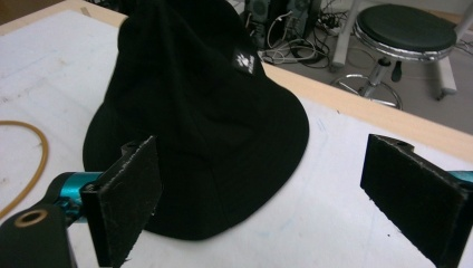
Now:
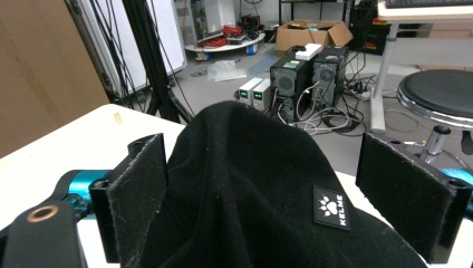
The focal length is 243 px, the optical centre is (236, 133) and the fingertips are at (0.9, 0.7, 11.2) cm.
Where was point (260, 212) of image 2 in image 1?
[186, 34]
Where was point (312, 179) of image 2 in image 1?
[235, 43]
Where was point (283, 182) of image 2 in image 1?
[213, 39]
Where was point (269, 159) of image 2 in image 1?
[201, 18]
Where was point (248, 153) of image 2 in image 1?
[185, 9]
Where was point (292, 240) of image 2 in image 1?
[203, 50]
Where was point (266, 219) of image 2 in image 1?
[189, 38]
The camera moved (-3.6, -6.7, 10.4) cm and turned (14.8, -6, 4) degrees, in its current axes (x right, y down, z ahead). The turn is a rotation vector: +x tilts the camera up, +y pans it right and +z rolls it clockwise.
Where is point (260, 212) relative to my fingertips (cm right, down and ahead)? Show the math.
Same point in image 1: (186, 34)
Lens distortion: small
Corrected for the turn = (186, 34) rotated by (-14.8, 6, -4) degrees = (210, 105)
Parallax in y = 105 - 212 = -107 px
Pixels from centre = 105 - 133 = -28 px
Depth = (focal length × move down - pixels from centre × move ahead) / parallax = (243 × (-6.7) - (-28) × 10.4) / (-107) = (-1628.1 - (-291.2)) / (-107) = -1336.9 / (-107) = 12.5 cm
Right of the camera = (x - centre x) × depth / focal length = (260 - 236) × 12.5 / 243 = 1.2 cm
Down from the camera = (y - centre y) × depth / focal length = (212 - 133) × 12.5 / 243 = 4.1 cm
Offset = (right, down, depth) - fingertips = (1.2, 4.1, 12.5) - (0.9, 0.7, 11.2) = (0.3, 3.4, 1.3) cm
Would closing now pinch that exact spot? no
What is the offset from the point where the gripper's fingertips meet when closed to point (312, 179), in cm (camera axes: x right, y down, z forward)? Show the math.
Same point in image 1: (235, 43)
Lens distortion: small
Corrected for the turn = (235, 43) rotated by (-14.8, 6, -4) degrees = (256, 109)
Parallax in y = 109 - 179 = -70 px
Pixels from centre = 109 - 133 = -24 px
Depth = (focal length × move down - pixels from centre × move ahead) / parallax = (243 × (-6.7) - (-24) × 10.4) / (-70) = (-1628.1 - (-249.6)) / (-70) = -1378.5 / (-70) = 19.7 cm
Right of the camera = (x - centre x) × depth / focal length = (312 - 236) × 19.7 / 243 = 6.2 cm
Down from the camera = (y - centre y) × depth / focal length = (179 - 133) × 19.7 / 243 = 3.7 cm
Offset = (right, down, depth) - fingertips = (6.2, 3.7, 19.7) - (0.9, 0.7, 11.2) = (5.3, 3.0, 8.5) cm
Would closing now pinch that exact spot? no
